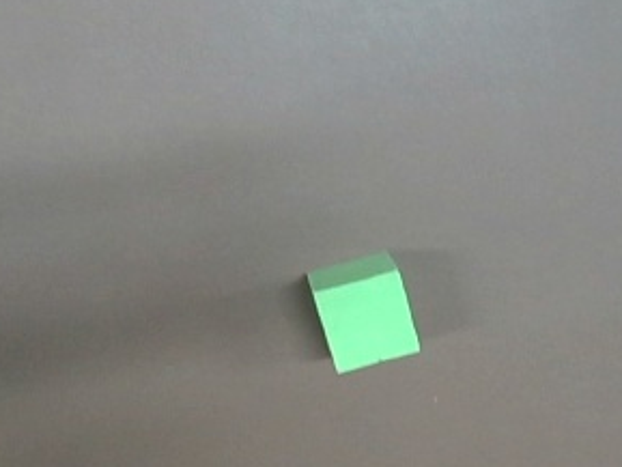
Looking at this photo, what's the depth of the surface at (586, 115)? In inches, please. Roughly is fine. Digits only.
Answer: 23
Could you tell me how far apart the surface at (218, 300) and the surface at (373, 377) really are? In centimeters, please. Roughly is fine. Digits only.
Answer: 13
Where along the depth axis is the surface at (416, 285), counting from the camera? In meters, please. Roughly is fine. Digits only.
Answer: 0.61
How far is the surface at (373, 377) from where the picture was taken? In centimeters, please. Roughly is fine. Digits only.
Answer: 63
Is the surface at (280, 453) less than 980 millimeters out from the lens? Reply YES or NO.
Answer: YES.
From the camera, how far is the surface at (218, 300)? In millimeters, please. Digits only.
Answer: 611
